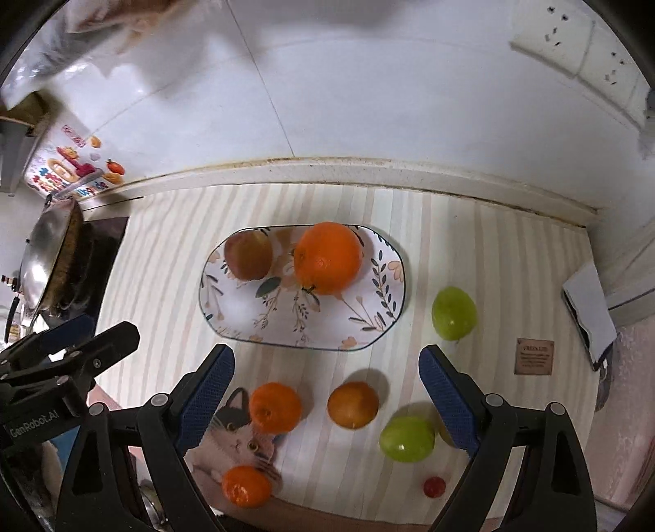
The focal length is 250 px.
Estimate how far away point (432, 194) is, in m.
0.343
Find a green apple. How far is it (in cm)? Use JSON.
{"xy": [408, 436], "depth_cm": 21.1}
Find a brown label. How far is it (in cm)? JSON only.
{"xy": [533, 353], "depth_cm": 24.3}
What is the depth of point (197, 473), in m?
0.263
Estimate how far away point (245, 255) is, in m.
0.287
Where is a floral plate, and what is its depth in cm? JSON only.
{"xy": [271, 311], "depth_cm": 32.2}
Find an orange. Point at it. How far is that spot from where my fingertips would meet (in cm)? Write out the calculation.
Where the fingertips would meet: at (328, 348), depth ≈ 12.9 cm
Orange: at (328, 252), depth ≈ 25.8 cm
Ahead = object depth − fingertip depth = 25.8 − 12.9 = 12.9 cm
Right of the fingertips ≈ 0.1 cm
Down from the fingertips ≈ -6.3 cm
Distance = √(ahead² + right² + down²) = √(12.9² + 0.1² + (-6.3)²) = 14.4 cm
